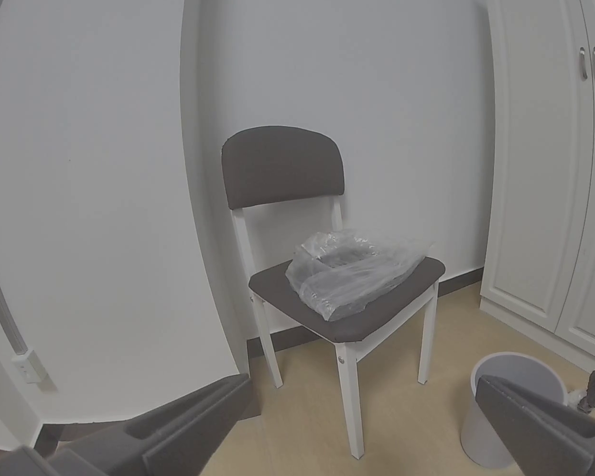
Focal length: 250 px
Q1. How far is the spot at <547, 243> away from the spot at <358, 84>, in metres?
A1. 0.899 m

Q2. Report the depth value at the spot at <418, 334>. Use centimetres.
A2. 90.1 cm

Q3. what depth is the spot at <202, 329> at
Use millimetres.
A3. 588 mm

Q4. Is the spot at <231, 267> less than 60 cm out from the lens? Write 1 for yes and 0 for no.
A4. 0

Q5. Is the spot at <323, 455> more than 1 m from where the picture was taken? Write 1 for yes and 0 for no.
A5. 0

